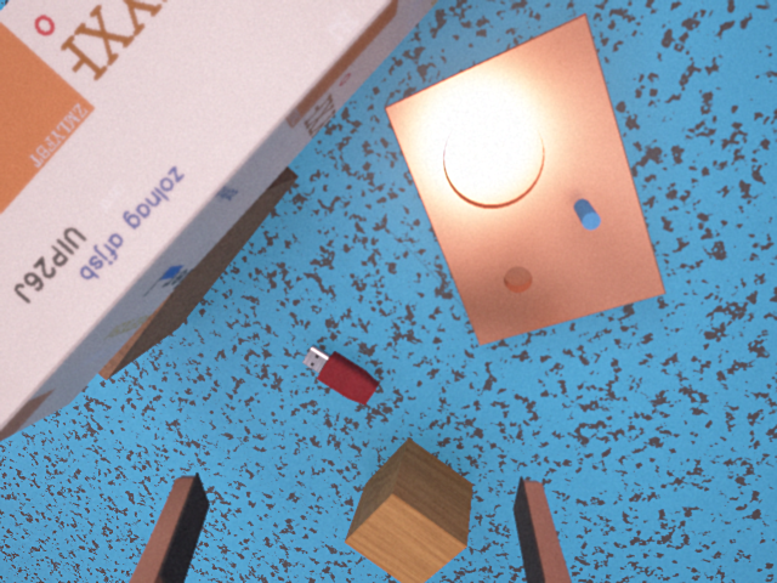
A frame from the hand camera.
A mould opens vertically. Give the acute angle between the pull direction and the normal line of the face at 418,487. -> 90°
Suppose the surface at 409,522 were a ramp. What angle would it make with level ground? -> 0°
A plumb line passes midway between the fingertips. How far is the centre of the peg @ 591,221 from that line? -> 0.084m
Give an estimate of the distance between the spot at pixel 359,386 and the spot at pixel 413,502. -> 0.039m
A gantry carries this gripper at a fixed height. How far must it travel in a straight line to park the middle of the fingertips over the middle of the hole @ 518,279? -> 0.058m
